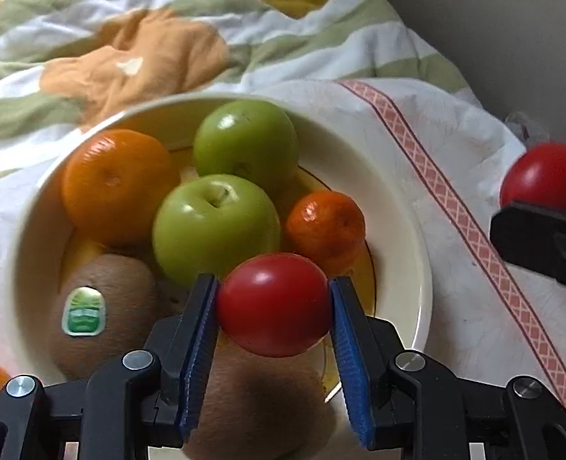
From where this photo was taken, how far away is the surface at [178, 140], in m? 0.21 meters
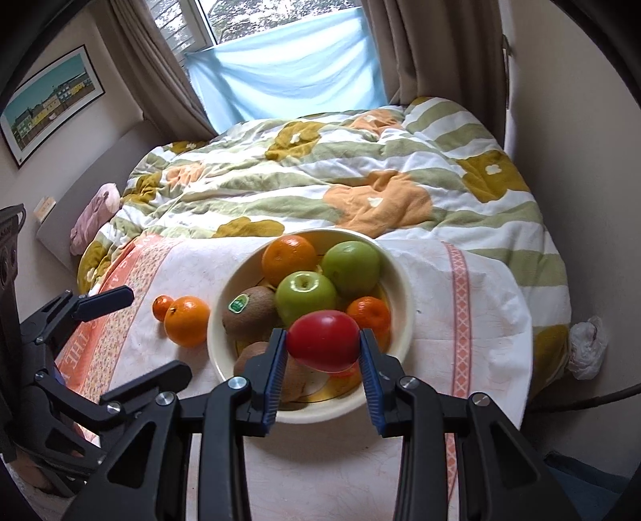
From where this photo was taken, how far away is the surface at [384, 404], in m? 0.07 meters
